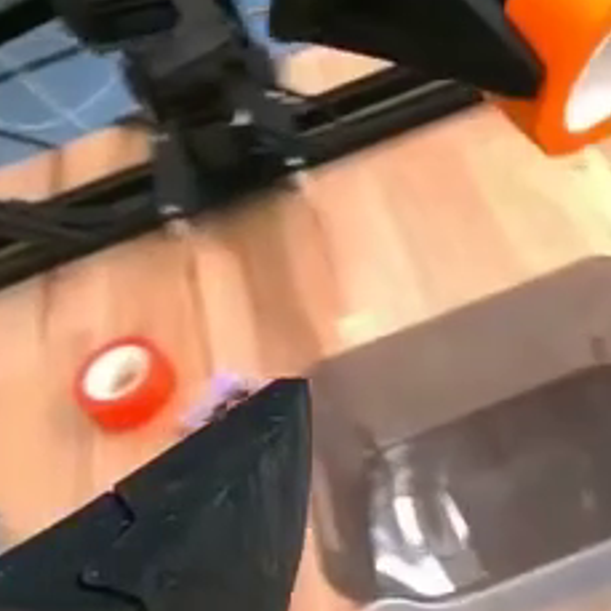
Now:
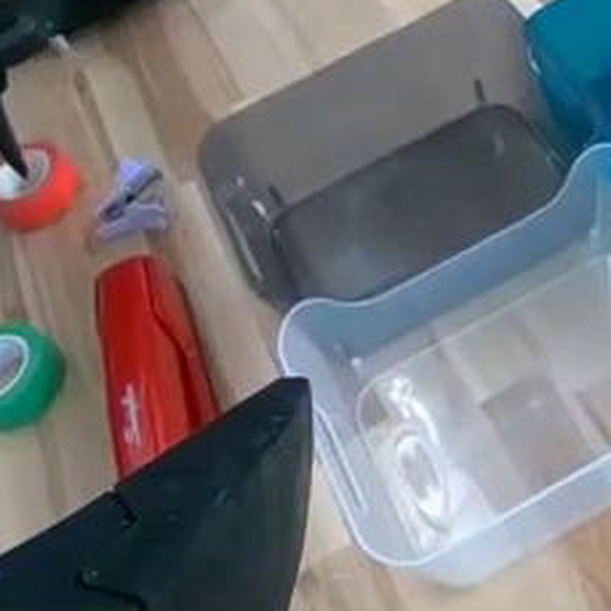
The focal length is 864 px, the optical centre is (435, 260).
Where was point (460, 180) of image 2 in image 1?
[568, 446]
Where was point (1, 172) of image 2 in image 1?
[97, 365]
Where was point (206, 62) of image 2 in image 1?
[319, 272]
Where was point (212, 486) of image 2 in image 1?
on the gripper
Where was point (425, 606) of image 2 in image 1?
out of view
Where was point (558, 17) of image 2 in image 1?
out of view
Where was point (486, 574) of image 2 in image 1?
out of view
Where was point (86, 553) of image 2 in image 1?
on the gripper
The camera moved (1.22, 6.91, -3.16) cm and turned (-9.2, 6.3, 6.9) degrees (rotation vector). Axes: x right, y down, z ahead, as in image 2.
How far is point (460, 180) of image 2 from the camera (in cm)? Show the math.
In image 1: (568, 446)
Lens distortion: small
With the camera's turn undone = (568, 446) rotated by (9.2, -6.3, -6.9) degrees = (483, 292)
Parallax in y = 292 - 180 = 112 px
Pixels from centre = 292 - 260 = 32 px
Depth = (focal length · move down - pixels from centre · move ahead) / parallax = (864 · 6.91 - 32 · (-3.16)) / 112 = (5970.24 - (-101.12)) / 112 = 6071.36 / 112 = 54.2 cm
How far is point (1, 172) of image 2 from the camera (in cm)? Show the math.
In image 1: (97, 365)
Lens distortion: small
With the camera's turn undone = (97, 365) rotated by (9.2, -6.3, -6.9) degrees = (-6, 275)
Parallax in y = 275 - 172 = 103 px
Pixels from centre = 275 - 260 = 15 px
Depth = (focal length · move down - pixels from centre · move ahead) / parallax = (864 · 6.91 - 15 · (-3.16)) / 103 = (5970.24 - (-47.4)) / 103 = 6017.64 / 103 = 58.4 cm
